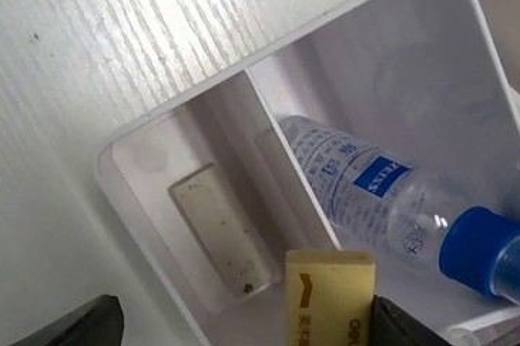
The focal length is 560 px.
Could you tell me whether the grey eraser would fit into a gap 0.01m wide? It may not be in the frame, in which case answer "can't see it".

No

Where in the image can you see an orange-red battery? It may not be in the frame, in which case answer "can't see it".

can't see it

Point to the tray, then give the depth in m. It may not be in the frame, in which case answer "can't see it".

(423, 39), 0.150m

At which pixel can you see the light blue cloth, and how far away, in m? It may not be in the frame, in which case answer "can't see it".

can't see it

